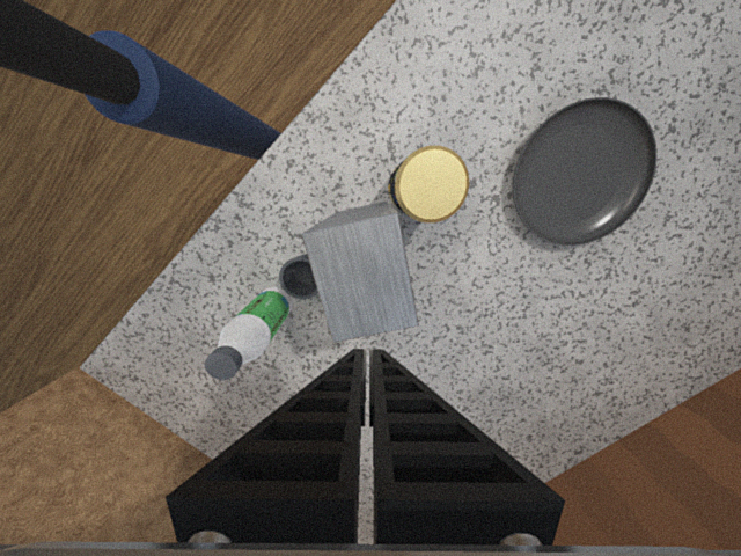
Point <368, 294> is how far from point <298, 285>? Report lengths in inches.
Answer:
8.3in
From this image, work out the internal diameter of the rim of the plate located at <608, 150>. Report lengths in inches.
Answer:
6.5in
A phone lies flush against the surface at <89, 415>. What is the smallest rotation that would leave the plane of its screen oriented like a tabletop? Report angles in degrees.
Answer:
90 deg
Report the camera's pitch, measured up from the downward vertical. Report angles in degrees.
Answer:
17 deg
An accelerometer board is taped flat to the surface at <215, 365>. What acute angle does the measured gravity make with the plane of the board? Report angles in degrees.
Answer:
90 deg
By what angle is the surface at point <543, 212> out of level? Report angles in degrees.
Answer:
2 deg
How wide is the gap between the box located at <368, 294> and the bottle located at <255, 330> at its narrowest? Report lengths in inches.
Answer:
3.9in
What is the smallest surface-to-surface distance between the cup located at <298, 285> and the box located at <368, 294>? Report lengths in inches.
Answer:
1.2in
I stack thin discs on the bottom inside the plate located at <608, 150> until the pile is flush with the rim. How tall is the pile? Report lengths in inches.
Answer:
0.7in
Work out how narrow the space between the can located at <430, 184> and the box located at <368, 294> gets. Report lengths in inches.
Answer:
0.3in
